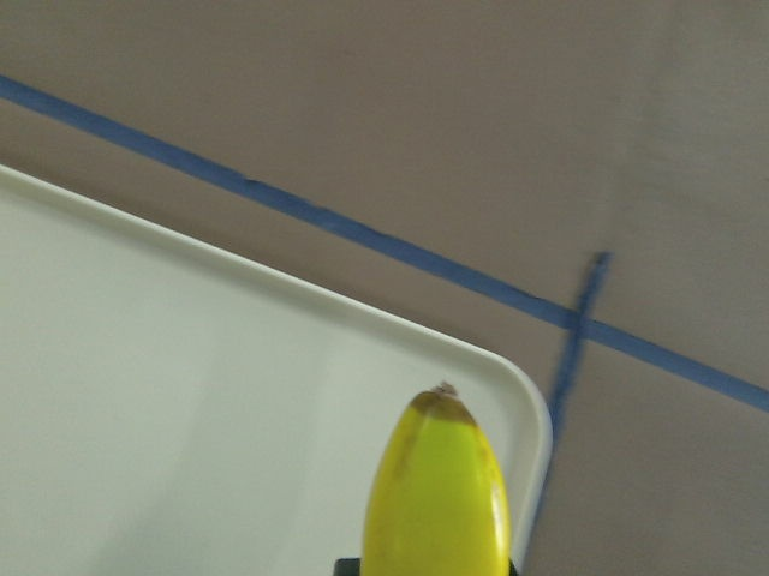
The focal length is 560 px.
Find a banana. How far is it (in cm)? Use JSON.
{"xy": [436, 513], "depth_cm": 13.2}
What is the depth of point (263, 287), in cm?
25.5
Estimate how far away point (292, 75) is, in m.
0.273
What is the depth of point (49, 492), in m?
0.236
